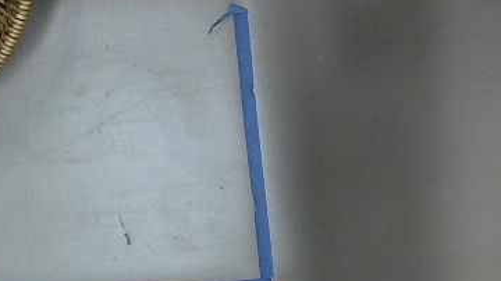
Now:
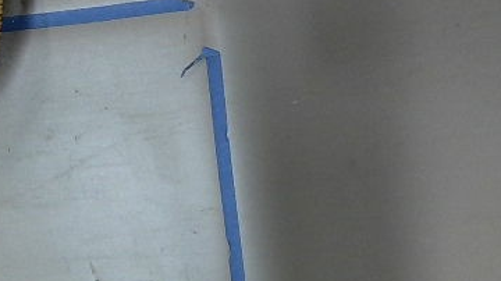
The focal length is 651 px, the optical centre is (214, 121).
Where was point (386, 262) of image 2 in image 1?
[409, 217]
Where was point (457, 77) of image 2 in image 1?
[481, 33]
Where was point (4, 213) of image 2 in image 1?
[37, 167]
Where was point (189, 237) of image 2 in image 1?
[216, 191]
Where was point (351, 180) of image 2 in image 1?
[375, 135]
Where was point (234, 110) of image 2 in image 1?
[260, 66]
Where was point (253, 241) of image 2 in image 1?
[279, 196]
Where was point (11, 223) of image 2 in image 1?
[44, 177]
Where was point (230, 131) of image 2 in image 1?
[256, 87]
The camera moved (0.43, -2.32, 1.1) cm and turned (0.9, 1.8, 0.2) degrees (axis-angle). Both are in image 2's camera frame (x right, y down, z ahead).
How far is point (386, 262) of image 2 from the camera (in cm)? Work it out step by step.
Same point in image 1: (409, 217)
Lens distortion: small
Corrected for the turn = (409, 217) rotated by (-0.9, -1.8, -0.2) degrees = (388, 226)
Parallax in y = 226 - 262 = -36 px
Pixels from centre = 226 - 121 = 105 px
Depth = (focal length * move down - pixels from centre * move ahead) / parallax = (651 * (-2.32) - 105 * 1.1) / (-36) = (-1510.32 - 115.5) / (-36) = -1625.82 / (-36) = 45.2 cm
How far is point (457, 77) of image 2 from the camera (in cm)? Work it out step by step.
Same point in image 1: (481, 33)
Lens distortion: small
Corrected for the turn = (481, 33) rotated by (-0.9, -1.8, -0.2) degrees = (457, 44)
Parallax in y = 44 - 77 = -33 px
Pixels from centre = 44 - 121 = -77 px
Depth = (focal length * move down - pixels from centre * move ahead) / parallax = (651 * (-2.32) - (-77) * 1.1) / (-33) = (-1510.32 - (-84.7)) / (-33) = -1425.62 / (-33) = 43.2 cm
